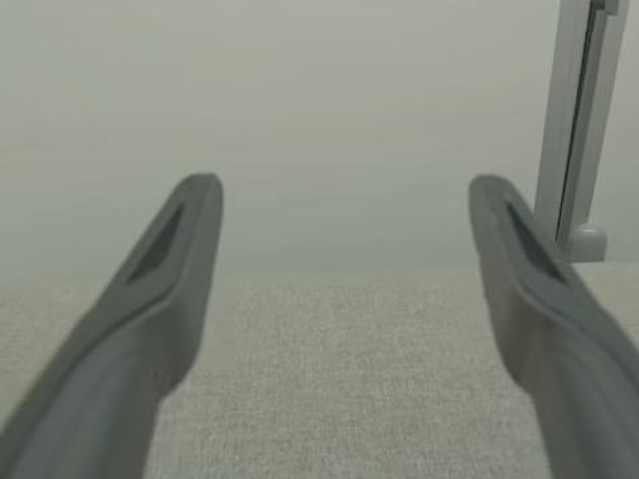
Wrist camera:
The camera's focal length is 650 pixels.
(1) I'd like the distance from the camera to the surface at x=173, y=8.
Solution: Around 576 millimeters
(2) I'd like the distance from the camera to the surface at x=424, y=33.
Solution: Around 587 millimeters
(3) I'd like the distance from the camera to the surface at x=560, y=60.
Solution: Around 603 millimeters
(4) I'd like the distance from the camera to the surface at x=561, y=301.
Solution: Around 79 millimeters
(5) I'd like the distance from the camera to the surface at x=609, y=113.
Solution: Around 629 millimeters
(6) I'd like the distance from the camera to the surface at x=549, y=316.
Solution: Around 77 millimeters
